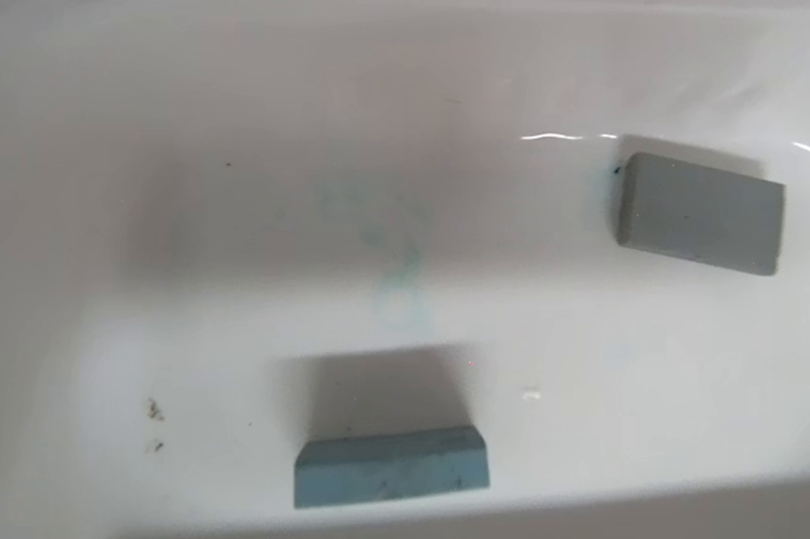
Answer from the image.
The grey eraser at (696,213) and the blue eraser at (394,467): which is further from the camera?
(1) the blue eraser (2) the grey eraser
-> 2
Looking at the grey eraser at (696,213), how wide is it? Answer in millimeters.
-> 25 millimeters.
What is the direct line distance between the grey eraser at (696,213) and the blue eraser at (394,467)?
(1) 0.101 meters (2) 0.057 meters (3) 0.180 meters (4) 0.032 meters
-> 1
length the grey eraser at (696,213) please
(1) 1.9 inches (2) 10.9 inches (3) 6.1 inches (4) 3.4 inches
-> 1
